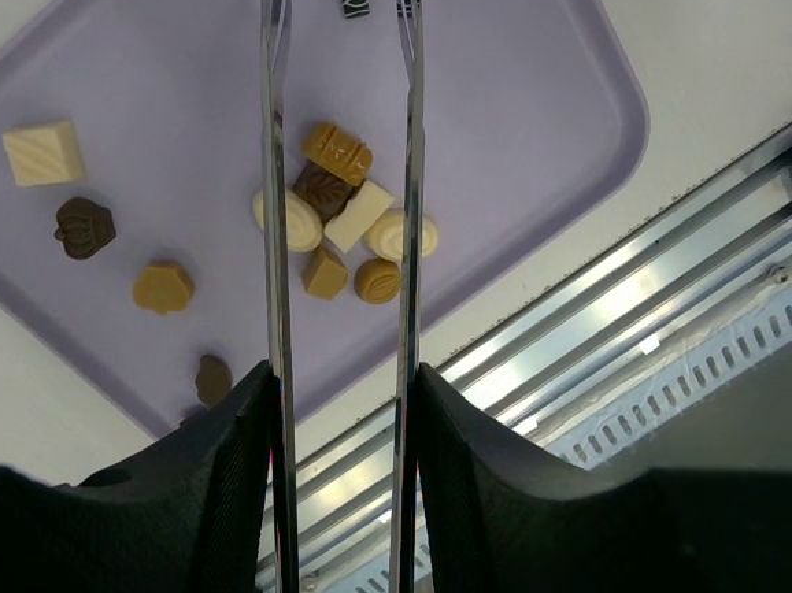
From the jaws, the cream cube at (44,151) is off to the left as seen in the photo.
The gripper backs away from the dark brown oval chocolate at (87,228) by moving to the right.
